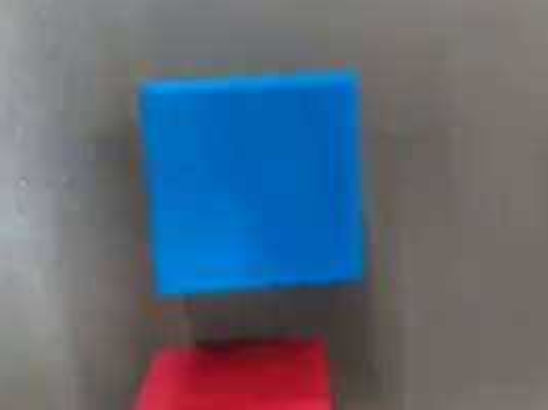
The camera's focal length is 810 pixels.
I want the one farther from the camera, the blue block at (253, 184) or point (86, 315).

Point (86, 315) lies farther out.

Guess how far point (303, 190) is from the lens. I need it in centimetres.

Its depth is about 12.9 cm.

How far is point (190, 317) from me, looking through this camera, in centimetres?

I'd estimate 16.7 cm.

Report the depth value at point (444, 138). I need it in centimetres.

Depth: 16.7 cm.

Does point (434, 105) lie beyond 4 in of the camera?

yes

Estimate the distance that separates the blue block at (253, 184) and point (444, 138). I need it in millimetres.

My estimate is 56 mm.

